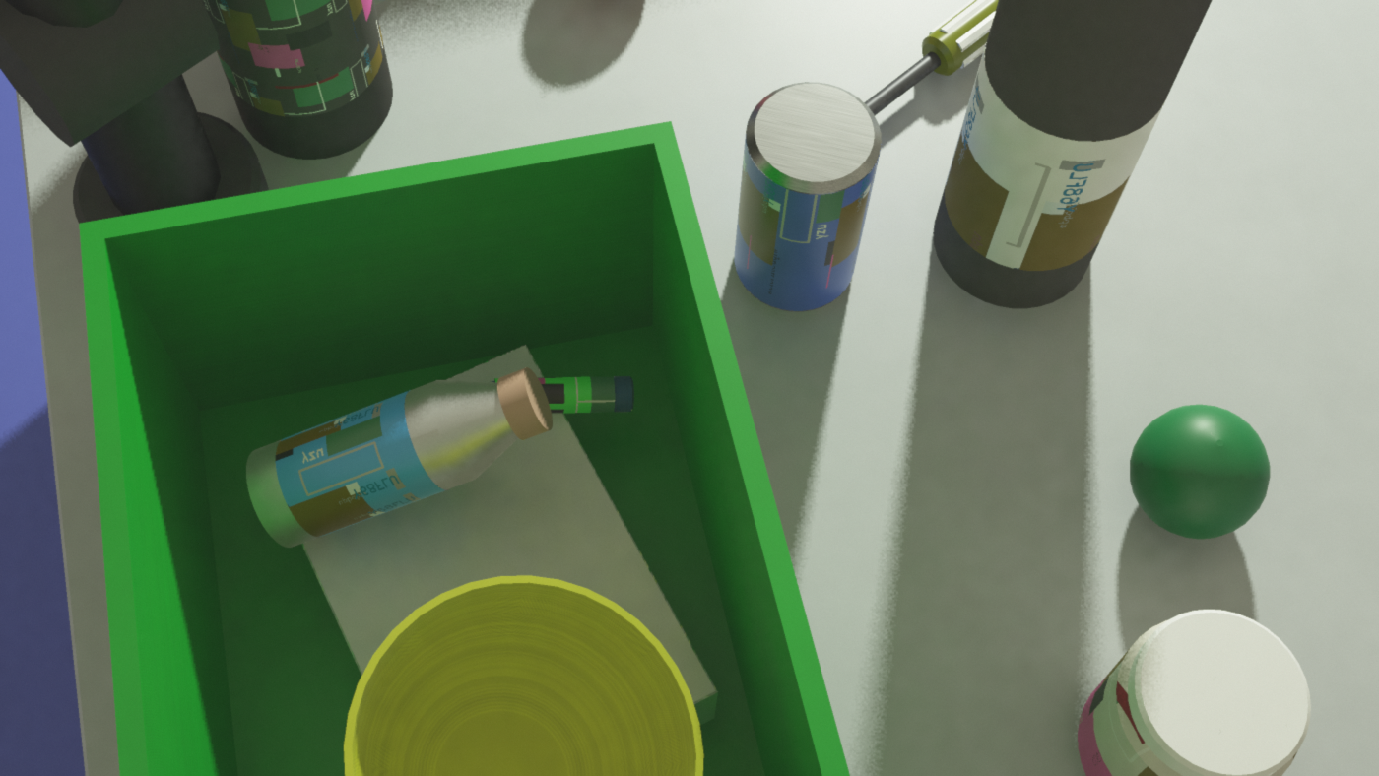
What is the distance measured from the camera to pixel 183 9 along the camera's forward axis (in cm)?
74.7

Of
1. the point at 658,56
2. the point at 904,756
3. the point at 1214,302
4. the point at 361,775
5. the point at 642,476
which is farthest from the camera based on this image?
the point at 658,56

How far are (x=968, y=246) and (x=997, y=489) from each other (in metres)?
0.129

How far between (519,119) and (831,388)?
24.3 centimetres

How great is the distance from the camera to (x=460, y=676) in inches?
26.51

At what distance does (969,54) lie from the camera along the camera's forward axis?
94.7cm

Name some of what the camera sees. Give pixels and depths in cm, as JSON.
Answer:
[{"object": "screwdriver", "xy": [944, 50], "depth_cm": 93.9}, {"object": "bottle", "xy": [391, 454], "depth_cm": 72.0}]

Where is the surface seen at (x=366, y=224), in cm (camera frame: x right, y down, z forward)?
(-14.4, -7.3, 73.4)

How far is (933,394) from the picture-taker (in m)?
0.866

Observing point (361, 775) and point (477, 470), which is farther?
point (477, 470)

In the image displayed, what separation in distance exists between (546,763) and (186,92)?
381mm

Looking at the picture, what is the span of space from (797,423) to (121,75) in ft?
1.214

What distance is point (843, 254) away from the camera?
0.844 metres

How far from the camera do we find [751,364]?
34.31 inches

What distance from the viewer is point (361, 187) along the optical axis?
0.714m

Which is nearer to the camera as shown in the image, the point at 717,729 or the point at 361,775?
the point at 361,775

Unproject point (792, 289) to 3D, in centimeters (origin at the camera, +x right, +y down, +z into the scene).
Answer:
(5.4, -5.2, 86.1)

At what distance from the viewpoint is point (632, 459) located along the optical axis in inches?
33.14
